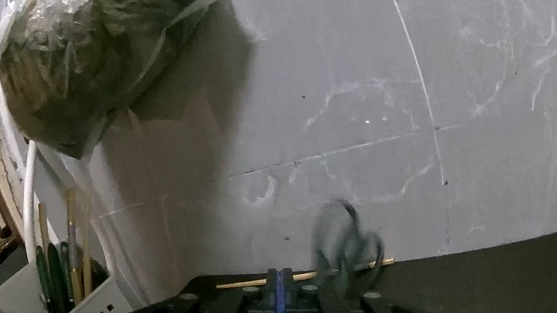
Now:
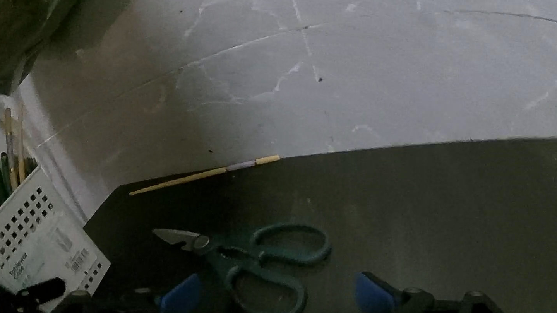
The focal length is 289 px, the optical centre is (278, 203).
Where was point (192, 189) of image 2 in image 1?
hidden
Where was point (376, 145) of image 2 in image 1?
[488, 245]
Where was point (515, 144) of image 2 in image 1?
out of view
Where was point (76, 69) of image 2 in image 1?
[160, 142]
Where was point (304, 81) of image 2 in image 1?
[430, 184]
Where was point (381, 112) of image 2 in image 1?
[496, 214]
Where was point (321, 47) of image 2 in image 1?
[450, 150]
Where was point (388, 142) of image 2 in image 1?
[498, 242]
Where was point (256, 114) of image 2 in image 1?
[377, 216]
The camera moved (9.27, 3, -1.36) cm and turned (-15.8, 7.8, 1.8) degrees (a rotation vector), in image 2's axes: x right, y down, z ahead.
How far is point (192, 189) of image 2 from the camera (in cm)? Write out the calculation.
In image 1: hidden, so can't triangulate
Depth by eye ≈ 36.4 cm
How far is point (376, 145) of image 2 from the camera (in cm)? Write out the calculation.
In image 1: (488, 245)
Lens distortion: too large to triangulate
Depth by eye ≈ 31.6 cm
